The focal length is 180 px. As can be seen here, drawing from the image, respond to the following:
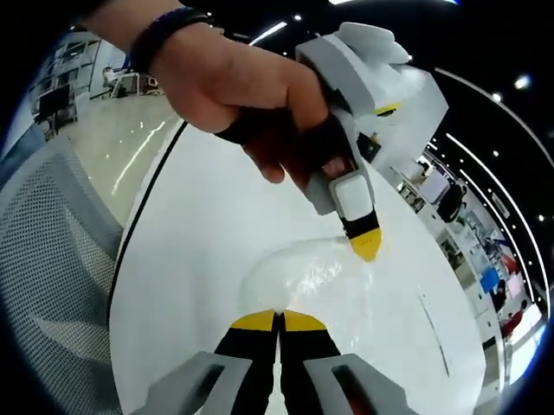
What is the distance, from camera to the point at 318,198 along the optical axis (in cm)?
13.1

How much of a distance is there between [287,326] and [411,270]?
49.3 centimetres

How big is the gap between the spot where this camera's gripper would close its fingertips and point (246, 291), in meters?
0.096

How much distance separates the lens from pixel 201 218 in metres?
0.255

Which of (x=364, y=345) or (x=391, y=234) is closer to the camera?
(x=364, y=345)

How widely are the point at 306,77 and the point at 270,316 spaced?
0.463 ft

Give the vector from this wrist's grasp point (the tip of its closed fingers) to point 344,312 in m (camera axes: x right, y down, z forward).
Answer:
(0.086, 0.085, 0.106)

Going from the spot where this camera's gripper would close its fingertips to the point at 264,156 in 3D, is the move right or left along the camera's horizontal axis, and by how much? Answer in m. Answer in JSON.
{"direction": "left", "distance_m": 0.023}

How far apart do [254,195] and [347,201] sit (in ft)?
0.835

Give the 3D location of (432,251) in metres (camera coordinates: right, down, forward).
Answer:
(0.691, 0.146, 0.591)

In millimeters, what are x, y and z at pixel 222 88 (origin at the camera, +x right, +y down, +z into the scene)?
(-33, -77, 83)

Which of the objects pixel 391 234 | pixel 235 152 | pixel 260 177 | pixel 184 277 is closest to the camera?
pixel 184 277

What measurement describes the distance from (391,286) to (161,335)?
40.9 centimetres

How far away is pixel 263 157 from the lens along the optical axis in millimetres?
138

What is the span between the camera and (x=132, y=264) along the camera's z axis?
0.522 feet

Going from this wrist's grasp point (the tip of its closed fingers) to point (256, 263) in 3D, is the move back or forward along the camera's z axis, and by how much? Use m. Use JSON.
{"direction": "forward", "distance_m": 0.113}

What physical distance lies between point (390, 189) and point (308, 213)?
2.688ft

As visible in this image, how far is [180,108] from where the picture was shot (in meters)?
0.090

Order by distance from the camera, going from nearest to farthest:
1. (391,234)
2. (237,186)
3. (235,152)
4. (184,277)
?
(184,277) < (237,186) < (235,152) < (391,234)

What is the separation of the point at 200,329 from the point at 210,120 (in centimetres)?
19.1

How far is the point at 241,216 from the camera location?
0.953 ft

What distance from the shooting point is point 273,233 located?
29.3cm

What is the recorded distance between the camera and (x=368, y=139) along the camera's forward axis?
207.2cm

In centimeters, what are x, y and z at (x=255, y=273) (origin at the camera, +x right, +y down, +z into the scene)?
(-3.0, 7.1, 22.6)

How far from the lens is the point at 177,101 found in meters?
0.086

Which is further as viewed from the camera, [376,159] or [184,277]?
[376,159]
